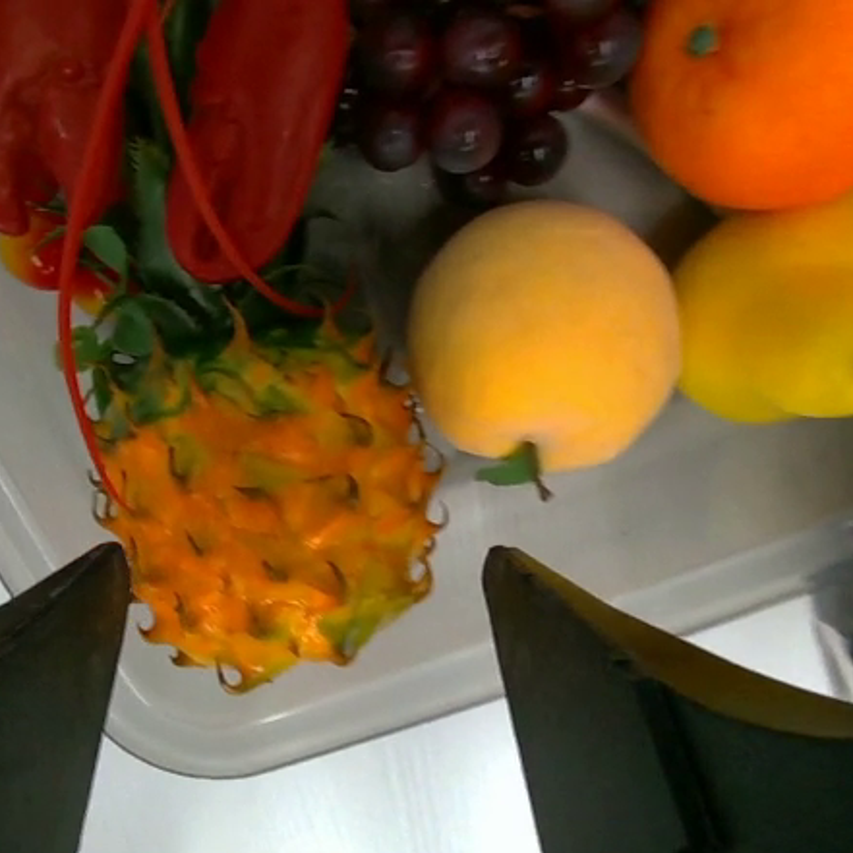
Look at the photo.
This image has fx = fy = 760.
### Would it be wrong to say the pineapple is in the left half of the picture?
no

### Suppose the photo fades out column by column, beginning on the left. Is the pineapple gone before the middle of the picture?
yes

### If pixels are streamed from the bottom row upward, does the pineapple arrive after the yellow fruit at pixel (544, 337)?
no

